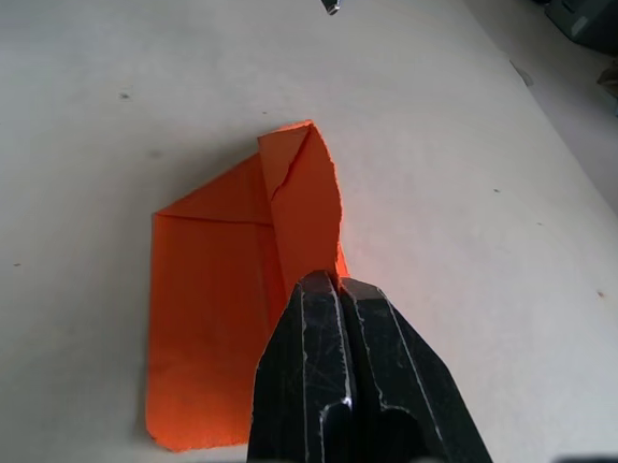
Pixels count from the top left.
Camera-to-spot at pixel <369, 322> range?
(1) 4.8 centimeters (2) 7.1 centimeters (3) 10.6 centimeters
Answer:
2
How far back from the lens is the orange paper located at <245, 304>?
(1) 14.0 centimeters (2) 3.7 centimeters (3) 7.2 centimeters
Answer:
1
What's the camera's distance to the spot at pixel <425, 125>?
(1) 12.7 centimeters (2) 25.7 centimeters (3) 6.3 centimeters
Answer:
2
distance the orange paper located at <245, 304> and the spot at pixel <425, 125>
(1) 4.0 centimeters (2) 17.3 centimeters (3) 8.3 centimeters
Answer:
2
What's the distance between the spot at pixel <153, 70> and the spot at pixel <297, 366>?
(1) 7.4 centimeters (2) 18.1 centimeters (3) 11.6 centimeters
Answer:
2
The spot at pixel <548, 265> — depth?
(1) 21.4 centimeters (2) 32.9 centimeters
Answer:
1
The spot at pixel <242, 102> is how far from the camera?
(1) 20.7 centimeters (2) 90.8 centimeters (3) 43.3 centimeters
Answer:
1
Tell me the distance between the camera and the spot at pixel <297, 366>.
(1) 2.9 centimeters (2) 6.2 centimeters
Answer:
2
